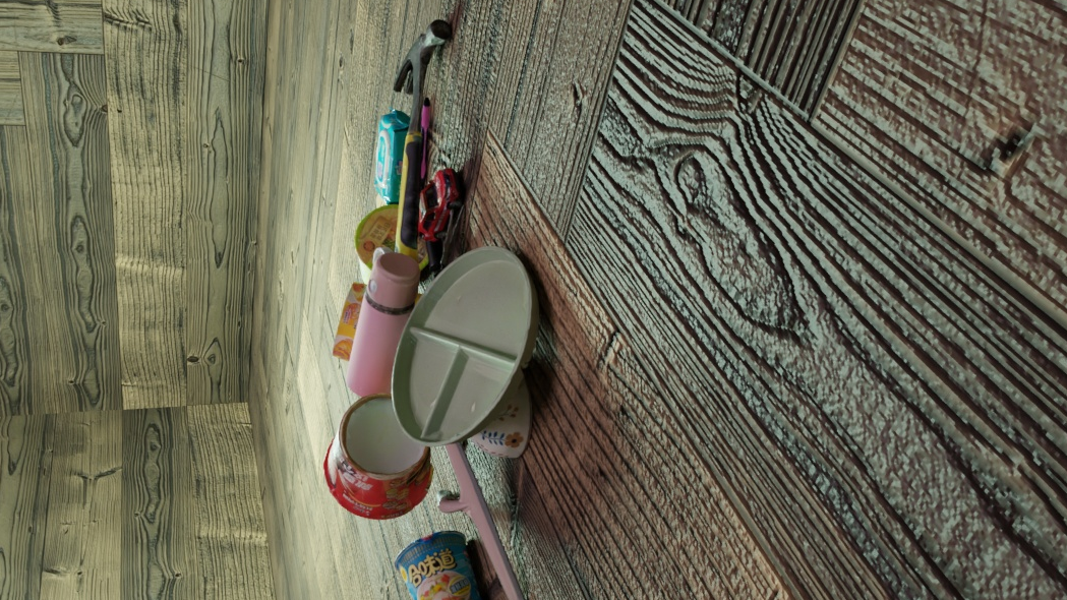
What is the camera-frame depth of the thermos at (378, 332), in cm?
117.9
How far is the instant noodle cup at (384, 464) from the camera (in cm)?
112.3
